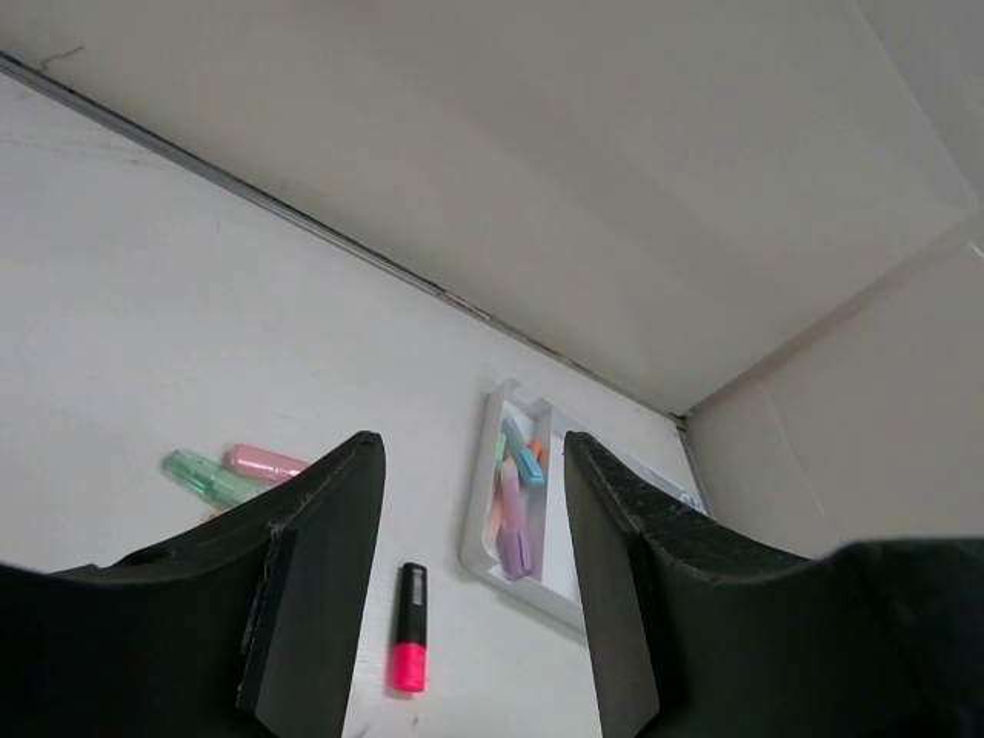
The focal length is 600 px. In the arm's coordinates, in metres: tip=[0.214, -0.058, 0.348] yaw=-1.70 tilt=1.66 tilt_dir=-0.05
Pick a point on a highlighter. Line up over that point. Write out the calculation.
Highlighter: pixel (411, 608)
Spot straight below the gripper: below the picture
Offset right in the picture ≈ 0.181 m
Offset up in the picture ≈ 0.131 m
Picture right, in the arm's axes = (cos(yaw), sin(yaw)) = (cos(-1.70), sin(-1.70)) = (-0.129, -0.992)
Picture up, in the arm's axes = (-sin(yaw), cos(yaw)) = (0.992, -0.129)
Move = offset right * picture right + offset up * picture up = 0.181 * (-0.129, -0.992) + 0.131 * (0.992, -0.129) = (0.107, -0.196) m
Target = tip + move = (0.214, -0.058) + (0.107, -0.196) = (0.321, -0.254) m
Length of the move = sqrt(0.107^2 + (-0.196)^2) = 0.223 m
Lined up before moving (within 0.02 m)? 0.223 >= 0.02, so no
